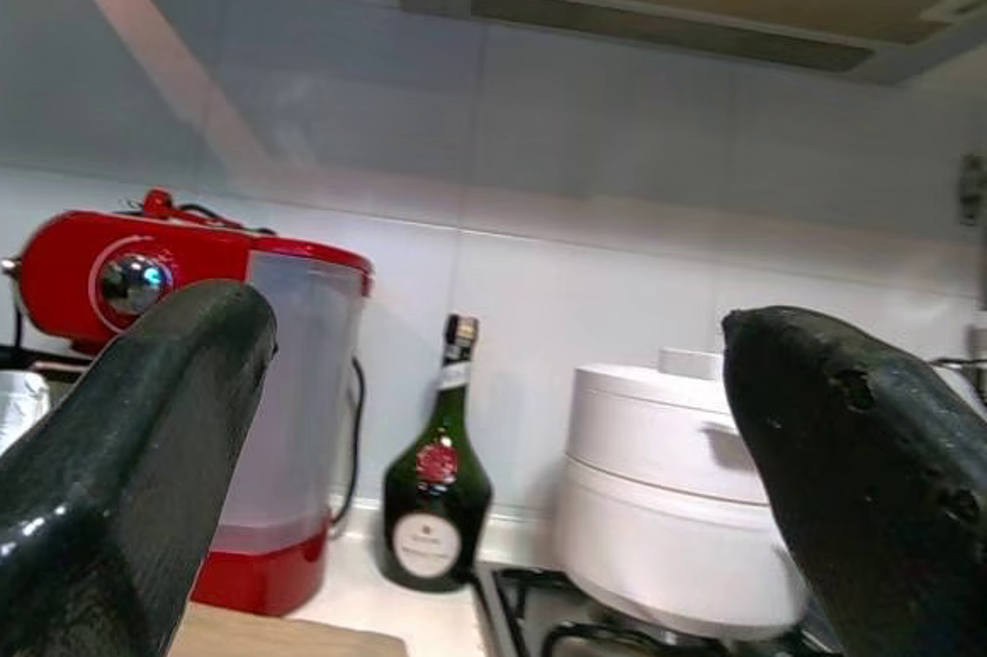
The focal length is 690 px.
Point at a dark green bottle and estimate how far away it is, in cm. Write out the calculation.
Position in the image: (428, 493)
Endpoints: (413, 588), (477, 331)
Span in pixels = √((477 − 413)² + (588 − 331)²) = 265 px
True span ≈ 22.0 cm
Distance from the camera = focal length × true span / span in pixels = 690 × 22.0 / 265 = 57.3 cm
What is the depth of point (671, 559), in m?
0.451
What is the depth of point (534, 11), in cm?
69.7
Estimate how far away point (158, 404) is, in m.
0.064
